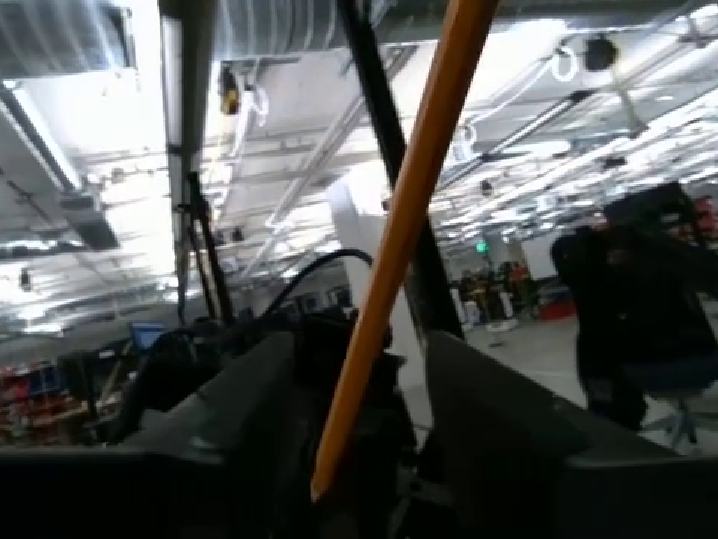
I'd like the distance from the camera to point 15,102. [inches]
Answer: Around 107.7 inches.
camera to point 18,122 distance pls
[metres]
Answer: Roughly 2.894 metres.
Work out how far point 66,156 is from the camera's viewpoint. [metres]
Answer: The camera is 3.518 metres from point 66,156.
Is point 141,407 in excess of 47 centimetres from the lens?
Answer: No
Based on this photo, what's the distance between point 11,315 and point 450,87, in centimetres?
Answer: About 604.5 centimetres.
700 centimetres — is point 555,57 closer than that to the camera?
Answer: Yes
